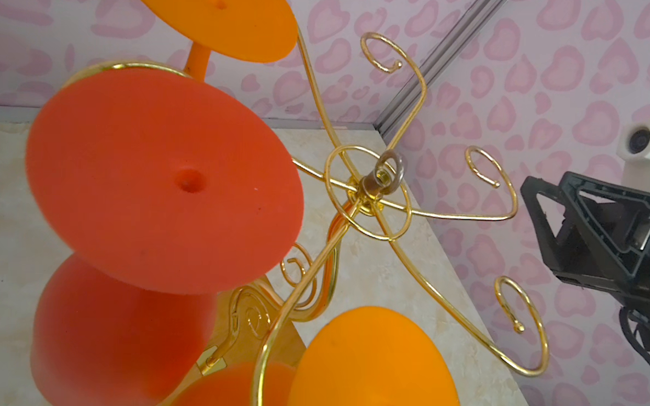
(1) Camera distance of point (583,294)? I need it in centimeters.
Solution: 62
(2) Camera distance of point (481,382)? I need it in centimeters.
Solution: 61
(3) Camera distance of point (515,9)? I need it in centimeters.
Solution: 66
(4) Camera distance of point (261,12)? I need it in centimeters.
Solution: 19
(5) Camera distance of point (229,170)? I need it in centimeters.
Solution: 13
